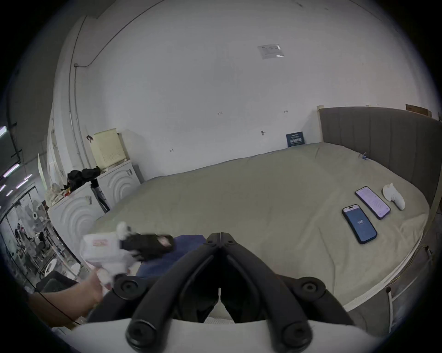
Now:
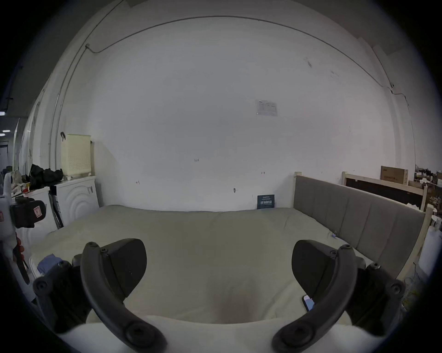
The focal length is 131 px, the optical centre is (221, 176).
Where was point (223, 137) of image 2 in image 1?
[238, 86]
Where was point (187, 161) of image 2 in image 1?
[211, 117]
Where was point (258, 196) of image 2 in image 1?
[287, 135]
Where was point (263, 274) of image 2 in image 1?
[299, 192]
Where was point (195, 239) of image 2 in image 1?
[233, 178]
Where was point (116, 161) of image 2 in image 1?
[146, 140]
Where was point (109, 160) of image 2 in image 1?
[139, 141]
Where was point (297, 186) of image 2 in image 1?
[322, 119]
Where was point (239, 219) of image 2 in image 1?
[272, 157]
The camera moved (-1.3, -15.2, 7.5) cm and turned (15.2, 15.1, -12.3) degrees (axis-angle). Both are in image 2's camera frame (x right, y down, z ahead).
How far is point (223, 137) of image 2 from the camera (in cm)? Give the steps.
Same point in image 1: (238, 86)
Lens distortion: too large to triangulate
Depth ≈ 113.4 cm
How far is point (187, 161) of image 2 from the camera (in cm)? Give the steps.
Same point in image 1: (211, 117)
Lens distortion: too large to triangulate
Depth ≈ 115.2 cm
